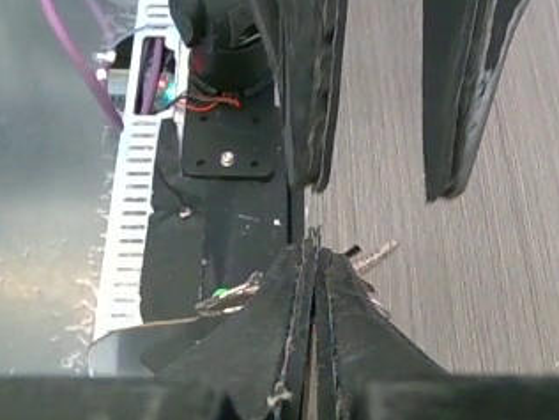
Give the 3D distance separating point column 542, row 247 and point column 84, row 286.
approx. 0.331 metres
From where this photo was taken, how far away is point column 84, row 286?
approx. 0.482 metres
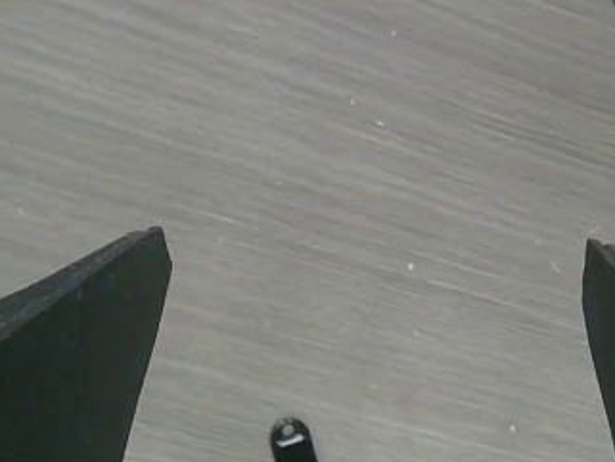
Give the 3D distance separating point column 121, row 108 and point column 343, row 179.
approx. 0.135 metres
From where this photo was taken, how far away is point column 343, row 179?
approx. 0.454 metres
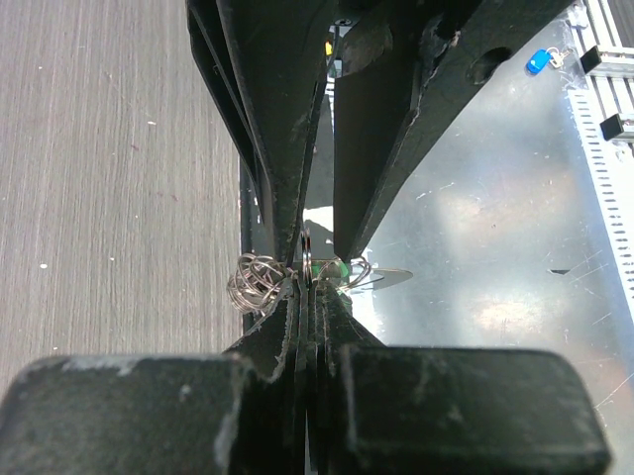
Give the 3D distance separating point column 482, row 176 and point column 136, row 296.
approx. 0.429 metres
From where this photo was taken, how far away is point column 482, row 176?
approx. 0.495 metres
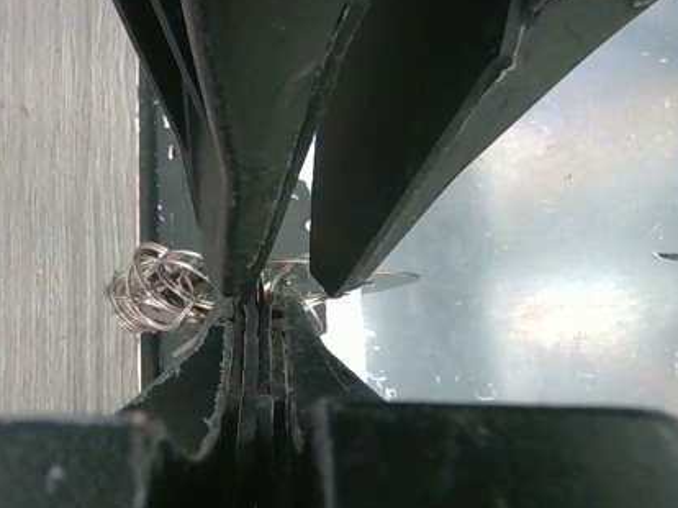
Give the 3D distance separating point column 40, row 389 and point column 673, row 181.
approx. 0.473 metres
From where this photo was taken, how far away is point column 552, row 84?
approx. 0.088 metres
